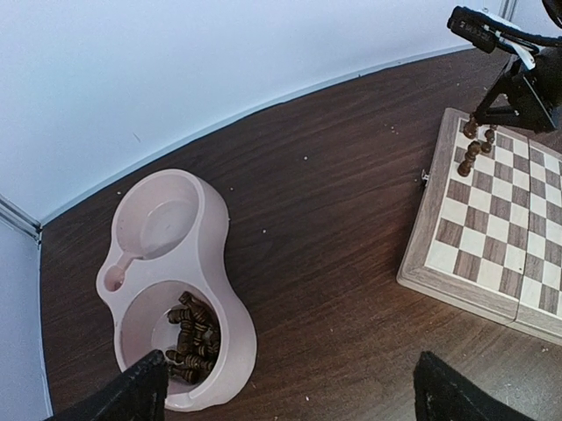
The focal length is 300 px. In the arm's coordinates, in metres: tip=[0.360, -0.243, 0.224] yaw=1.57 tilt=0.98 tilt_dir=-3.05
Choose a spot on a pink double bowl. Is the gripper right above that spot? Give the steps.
Pink double bowl: pixel (215, 220)
Going straight down, the gripper lands at: (319, 377)
Offset right in the image ≈ -0.116 m
Offset up in the image ≈ 0.175 m
Image right, in the arm's axes = (cos(yaw), sin(yaw)) = (cos(1.57), sin(1.57)) = (0.001, 1.000)
Image up, in the arm's axes = (-sin(yaw), cos(yaw)) = (-1.000, 0.001)
Move = offset right · image right + offset up · image up = -0.116 · (0.001, 1.000) + 0.175 · (-1.000, 0.001) = (-0.175, -0.116) m
Target = tip + move = (0.360, -0.243) + (-0.175, -0.116) = (0.185, -0.359) m
Distance to move = √((-0.175)² + (-0.116)²) = 0.210 m
Lined up (within 0.02 m)? 0.210 ≥ 0.02, so no
